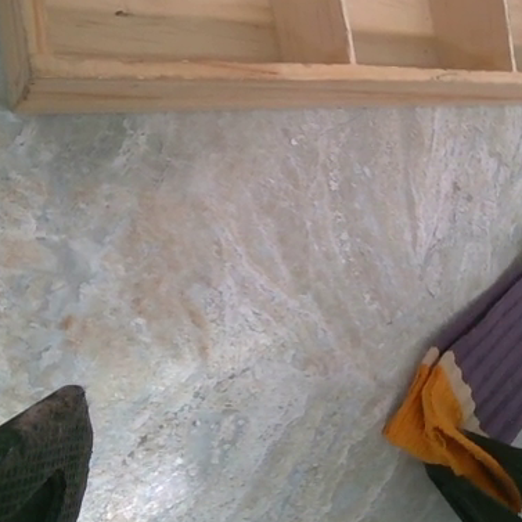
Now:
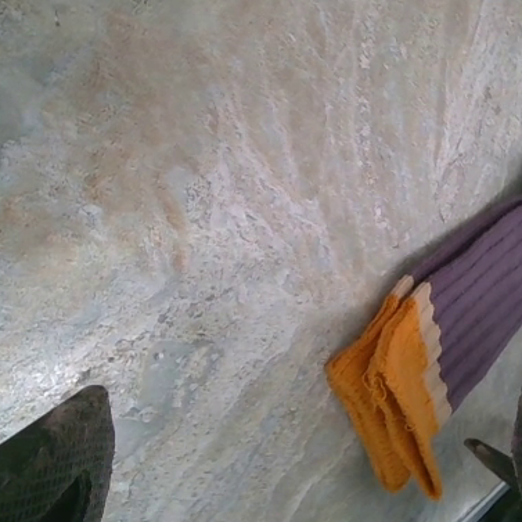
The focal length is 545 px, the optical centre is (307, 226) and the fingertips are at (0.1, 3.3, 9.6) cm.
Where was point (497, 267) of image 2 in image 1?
[517, 328]
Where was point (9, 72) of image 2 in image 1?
[80, 241]
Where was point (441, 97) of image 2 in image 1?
[409, 198]
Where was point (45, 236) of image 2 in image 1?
[109, 342]
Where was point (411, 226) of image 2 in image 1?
[402, 304]
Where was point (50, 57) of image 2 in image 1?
[104, 227]
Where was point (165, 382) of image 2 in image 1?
[204, 444]
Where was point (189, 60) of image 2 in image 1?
[195, 211]
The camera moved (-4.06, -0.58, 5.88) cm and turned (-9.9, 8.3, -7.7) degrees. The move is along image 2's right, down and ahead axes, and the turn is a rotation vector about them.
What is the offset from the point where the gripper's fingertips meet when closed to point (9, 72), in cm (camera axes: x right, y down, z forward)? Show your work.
Same point in image 1: (80, 241)
Lens distortion: small
Without the rotation = (80, 241) rotated by (9.9, -8.3, 7.7) degrees = (-17, 105)
Parallax in y = 105 - 72 = 33 px
Pixels from centre = 105 - 226 = -121 px
Depth = (focal length · move down - pixels from centre · move ahead) / parallax = (545 · (-0.58) - (-121) · 5.88) / 33 = (-316.1 - (-711.48)) / 33 = 395.38 / 33 = 12.0 cm
Right of the camera = (x - centre x) · depth / focal length = (9 - 307) · 12.0 / 545 = -6.6 cm
Down from the camera = (y - centre y) · depth / focal length = (72 - 226) · 12.0 / 545 = -3.4 cm
From the fingertips = (right, down, depth) - fingertips = (-6.6, -3.4, 12.0) - (0.1, 3.3, 9.6) = (-6.7, -6.7, 2.4) cm
Is that point where the fingertips would close? no
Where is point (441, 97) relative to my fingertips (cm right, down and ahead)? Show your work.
Same point in image 1: (409, 198)
Lens distortion: small
Without the rotation = (409, 198) rotated by (9.9, -8.3, 7.7) degrees = (339, 112)
Parallax in x = 339 - 441 = -102 px
Pixels from centre = 339 - 307 = 32 px
Depth = (focal length · move right - pixels from centre · move ahead) / parallax = (545 · (-4.06) - 32 · 5.88) / (-102) = (-2212.7 - 188.16) / (-102) = -2400.86 / (-102) = 23.5 cm
Right of the camera = (x - centre x) · depth / focal length = (441 - 307) · 23.5 / 545 = 5.8 cm
Down from the camera = (y - centre y) · depth / focal length = (97 - 226) · 23.5 / 545 = -5.6 cm
From the fingertips = (right, down, depth) - fingertips = (5.8, -5.6, 23.5) - (0.1, 3.3, 9.6) = (5.7, -8.9, 13.9) cm
Is that point where the fingertips would close? no
